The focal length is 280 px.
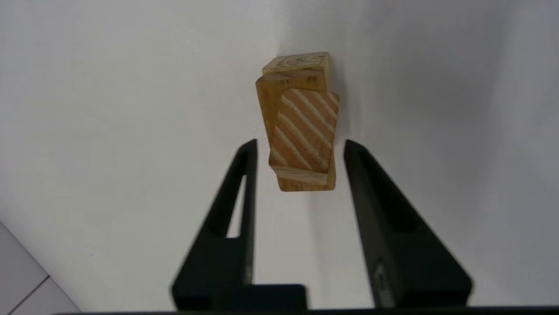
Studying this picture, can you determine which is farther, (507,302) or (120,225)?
(120,225)

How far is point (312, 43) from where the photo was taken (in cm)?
15.1

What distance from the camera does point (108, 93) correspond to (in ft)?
0.66

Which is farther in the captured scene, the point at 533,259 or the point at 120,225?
the point at 120,225

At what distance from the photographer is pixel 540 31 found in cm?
12.6

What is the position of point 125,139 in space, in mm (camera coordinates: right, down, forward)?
(-124, -17, 219)

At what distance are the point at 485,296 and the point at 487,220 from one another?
80mm

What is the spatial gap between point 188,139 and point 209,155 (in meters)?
0.02

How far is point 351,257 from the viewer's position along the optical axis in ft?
0.75

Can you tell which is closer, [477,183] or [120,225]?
[477,183]

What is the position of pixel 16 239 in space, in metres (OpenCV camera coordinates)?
(-0.338, 0.100, 0.355)

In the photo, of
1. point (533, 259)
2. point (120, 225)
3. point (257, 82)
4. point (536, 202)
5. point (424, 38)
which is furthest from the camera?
point (120, 225)

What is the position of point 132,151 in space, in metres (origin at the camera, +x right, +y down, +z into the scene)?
(-0.120, -0.008, 0.224)

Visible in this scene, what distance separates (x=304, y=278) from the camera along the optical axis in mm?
258

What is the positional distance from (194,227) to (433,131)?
207mm

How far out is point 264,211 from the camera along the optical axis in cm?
22.4

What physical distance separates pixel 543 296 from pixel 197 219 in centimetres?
27.3

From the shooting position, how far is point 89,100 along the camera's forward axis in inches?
8.17

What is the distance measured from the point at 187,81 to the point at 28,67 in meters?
0.13

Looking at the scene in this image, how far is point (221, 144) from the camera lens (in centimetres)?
20.0

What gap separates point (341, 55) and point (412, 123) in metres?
0.06

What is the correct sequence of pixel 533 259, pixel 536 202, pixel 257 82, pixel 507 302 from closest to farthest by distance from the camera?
pixel 257 82 < pixel 536 202 < pixel 533 259 < pixel 507 302

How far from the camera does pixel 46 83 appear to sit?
20.9 cm
